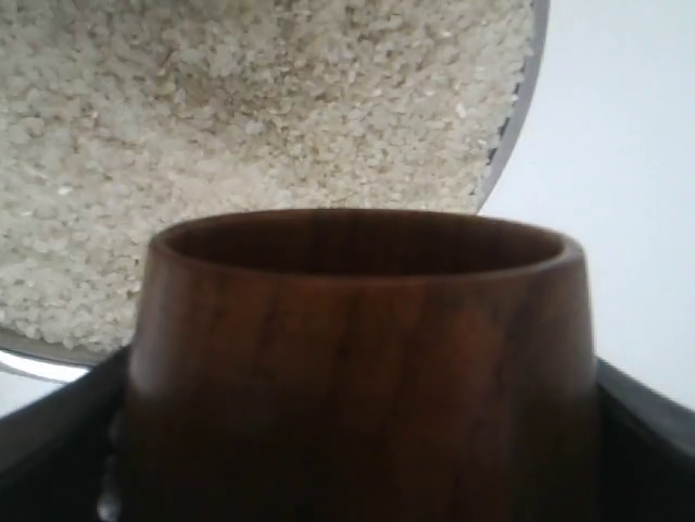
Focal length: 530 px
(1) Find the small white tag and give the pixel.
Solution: I can't find the small white tag in this picture.
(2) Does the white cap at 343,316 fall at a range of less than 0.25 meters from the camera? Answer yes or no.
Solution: The camera can't see the white cap from here.
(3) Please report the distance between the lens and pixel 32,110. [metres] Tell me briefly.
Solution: About 0.148 meters.
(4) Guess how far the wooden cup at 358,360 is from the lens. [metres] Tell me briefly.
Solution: The depth is 0.065 meters.
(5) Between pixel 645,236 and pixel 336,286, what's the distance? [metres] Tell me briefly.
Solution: About 0.268 meters, straight-line.
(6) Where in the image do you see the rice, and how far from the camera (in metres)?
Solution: 273,109, 0.180 meters
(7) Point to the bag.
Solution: I can't tell, because I don't see any bag.
